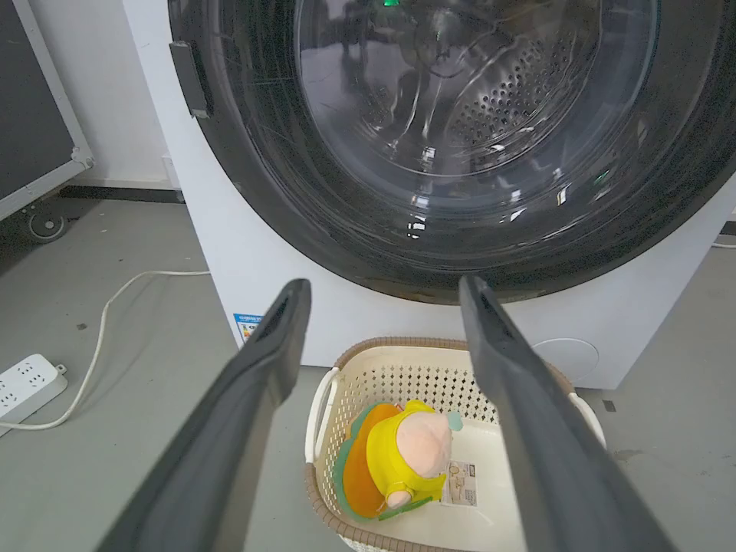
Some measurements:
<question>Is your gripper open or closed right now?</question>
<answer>My gripper is open, with a wide gap between its two fingers.</answer>
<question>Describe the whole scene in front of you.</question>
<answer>A white front-loading washing machine with a large dark round door stands on a grey floor. In front of it is a cream basket with a brown rim, holding a soft toy in yellow, orange and green. A white power strip with a cable lies on the floor to the left, and two dark gripper fingers reach in from the bottom of the view.</answer>
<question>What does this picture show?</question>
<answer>It shows a robot gripper above a basket with a colourful soft toy in it, in front of a white washing machine.</answer>
<question>What's the range from the camera to the washing machine door located at (445, 154)? Give it in cm.</question>
<answer>40.0 centimeters</answer>
<question>how far is it the washing machine door located at (445, 154) to point (182, 96)
Give it in cm.</question>
<answer>26.7 centimeters</answer>
